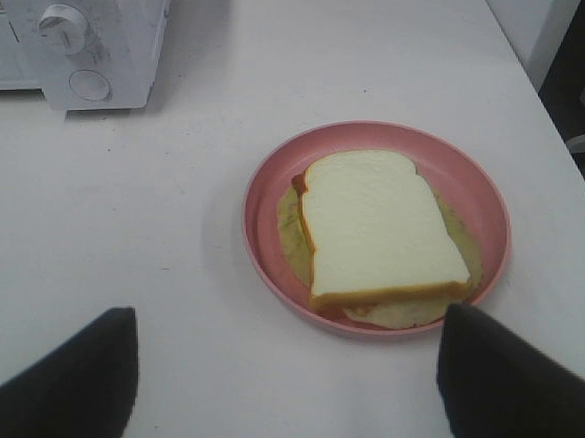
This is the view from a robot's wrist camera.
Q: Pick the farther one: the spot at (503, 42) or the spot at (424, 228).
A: The spot at (503, 42).
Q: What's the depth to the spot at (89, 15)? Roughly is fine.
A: 17in.
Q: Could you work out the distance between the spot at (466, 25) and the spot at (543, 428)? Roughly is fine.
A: 25in.
